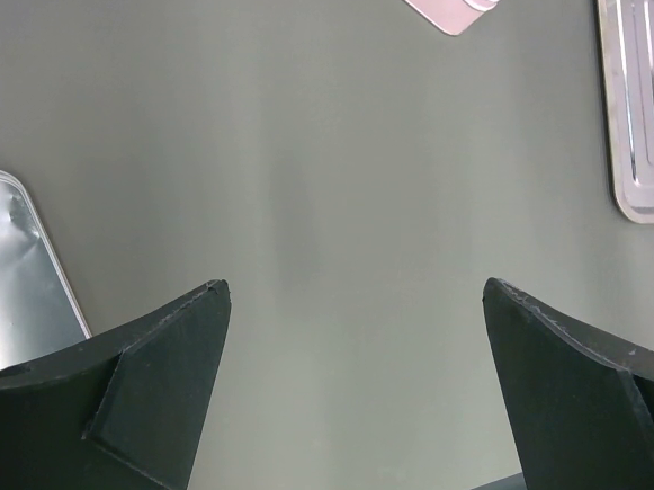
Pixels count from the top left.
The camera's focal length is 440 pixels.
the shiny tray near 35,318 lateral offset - left by 200 mm
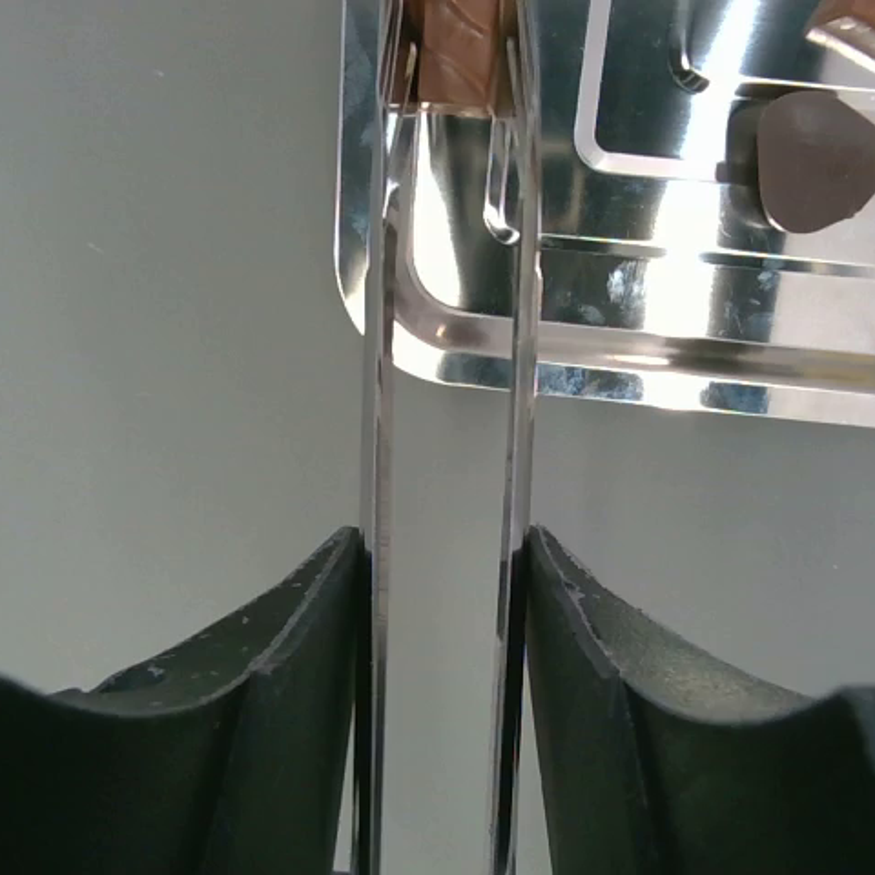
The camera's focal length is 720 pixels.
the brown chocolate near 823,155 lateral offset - right by 93 mm
